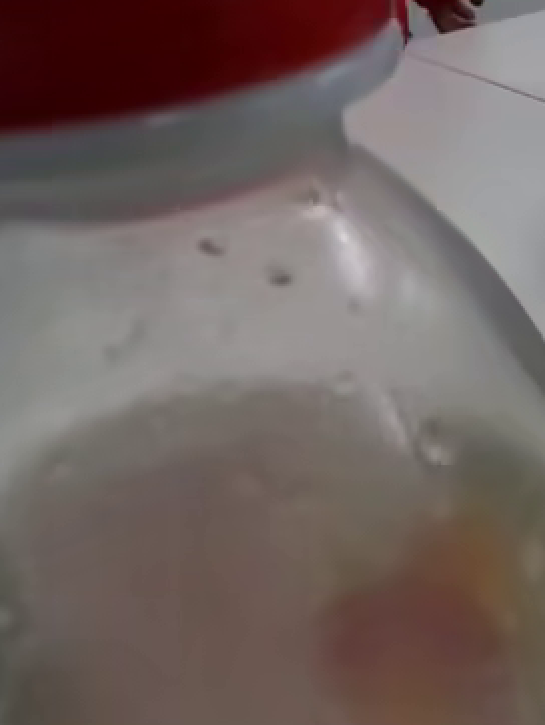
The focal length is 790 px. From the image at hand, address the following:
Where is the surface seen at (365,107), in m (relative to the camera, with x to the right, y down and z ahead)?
(0.080, -0.217, 0.713)

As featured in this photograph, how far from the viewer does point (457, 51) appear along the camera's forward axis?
840 millimetres

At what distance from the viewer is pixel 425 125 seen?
2.138 feet

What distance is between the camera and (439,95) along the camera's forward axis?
0.716m

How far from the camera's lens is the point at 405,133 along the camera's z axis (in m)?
0.638

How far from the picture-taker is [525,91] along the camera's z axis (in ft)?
2.278

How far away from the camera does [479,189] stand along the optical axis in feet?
1.730

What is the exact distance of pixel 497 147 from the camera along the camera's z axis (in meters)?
0.592

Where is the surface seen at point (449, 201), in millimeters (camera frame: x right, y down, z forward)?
(112, -100, 517)

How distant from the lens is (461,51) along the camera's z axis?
837mm

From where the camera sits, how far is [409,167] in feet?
1.896
